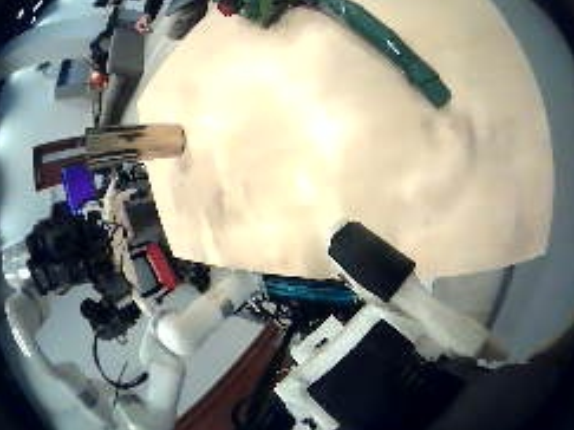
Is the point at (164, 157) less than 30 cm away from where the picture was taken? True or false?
false
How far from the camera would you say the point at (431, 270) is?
about 27.0 cm
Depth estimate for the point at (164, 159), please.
about 55.5 cm
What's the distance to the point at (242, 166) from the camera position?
about 39.6 cm
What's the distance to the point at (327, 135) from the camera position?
about 28.9 cm
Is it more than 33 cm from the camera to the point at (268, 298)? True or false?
true
